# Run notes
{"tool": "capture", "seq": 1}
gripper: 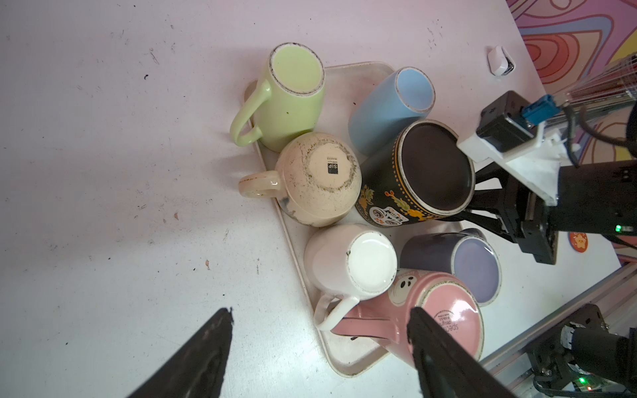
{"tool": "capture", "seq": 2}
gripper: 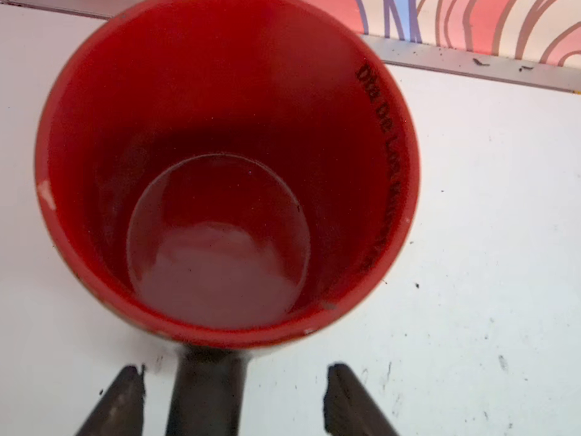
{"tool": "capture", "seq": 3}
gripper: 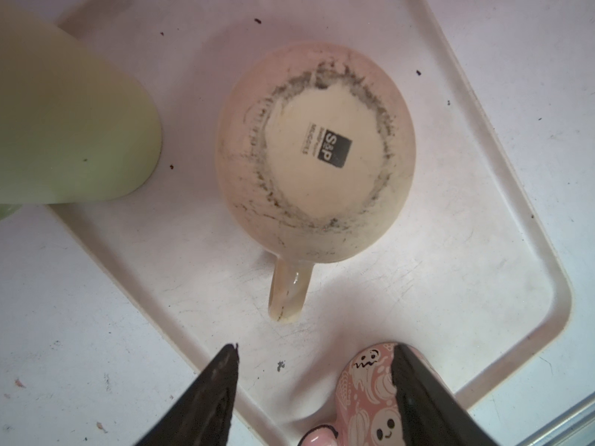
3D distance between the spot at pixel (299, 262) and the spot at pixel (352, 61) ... 3 inches
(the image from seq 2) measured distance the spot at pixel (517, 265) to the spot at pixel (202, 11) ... 8 inches
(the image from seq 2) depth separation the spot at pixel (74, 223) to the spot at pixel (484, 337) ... 5 inches
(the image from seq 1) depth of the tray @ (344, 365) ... 11 inches
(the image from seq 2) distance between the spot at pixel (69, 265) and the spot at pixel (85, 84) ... 2 inches
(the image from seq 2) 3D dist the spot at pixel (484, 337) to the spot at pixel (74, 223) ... 8 inches
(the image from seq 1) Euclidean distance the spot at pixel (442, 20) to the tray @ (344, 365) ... 25 inches
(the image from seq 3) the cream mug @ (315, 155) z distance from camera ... 4 inches
